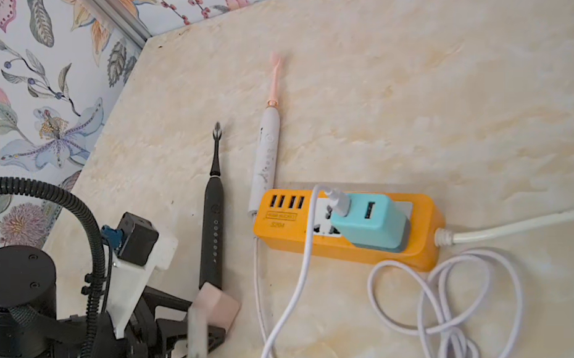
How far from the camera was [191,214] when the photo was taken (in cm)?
51.4

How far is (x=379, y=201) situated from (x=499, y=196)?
101 millimetres

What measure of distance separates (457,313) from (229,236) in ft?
0.77

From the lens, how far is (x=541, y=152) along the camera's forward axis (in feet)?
1.17

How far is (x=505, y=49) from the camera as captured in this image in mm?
415

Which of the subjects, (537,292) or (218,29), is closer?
(537,292)

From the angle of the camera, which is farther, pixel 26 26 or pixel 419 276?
pixel 26 26

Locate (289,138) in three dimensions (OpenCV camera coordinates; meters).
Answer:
(-0.002, -0.043, 0.492)

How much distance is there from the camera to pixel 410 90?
442 millimetres

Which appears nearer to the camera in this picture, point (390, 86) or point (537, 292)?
point (537, 292)

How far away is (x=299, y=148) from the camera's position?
47.6cm

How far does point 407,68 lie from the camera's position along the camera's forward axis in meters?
0.46

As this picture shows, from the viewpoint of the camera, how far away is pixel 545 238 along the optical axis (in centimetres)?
32.7

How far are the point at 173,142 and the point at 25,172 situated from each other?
341 millimetres

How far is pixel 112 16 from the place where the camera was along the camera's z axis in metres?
0.81

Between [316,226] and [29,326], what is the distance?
243mm

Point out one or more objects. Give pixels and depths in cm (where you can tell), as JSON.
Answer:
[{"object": "white cable plug", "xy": [197, 349]}, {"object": "white toothbrush", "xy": [263, 168], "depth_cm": 45.9}, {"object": "teal adapter", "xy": [368, 227], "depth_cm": 30.7}]

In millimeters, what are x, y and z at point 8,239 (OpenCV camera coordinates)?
(-525, 105, 687)
